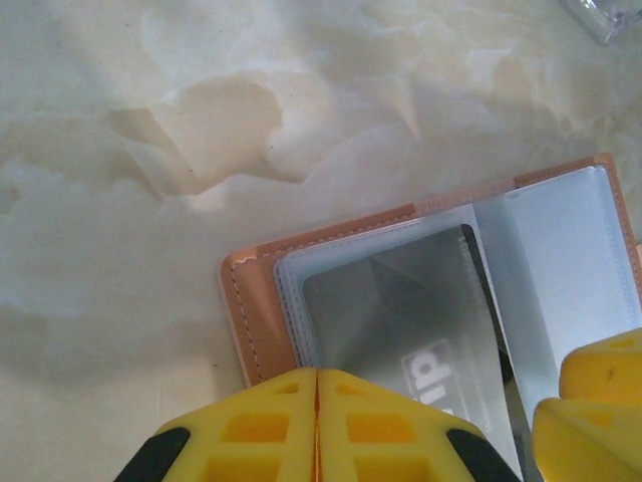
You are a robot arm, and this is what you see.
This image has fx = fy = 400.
Is the card holder at (x=246, y=312) inside 0.01 m of the manipulator's finger tips? Yes or no? No.
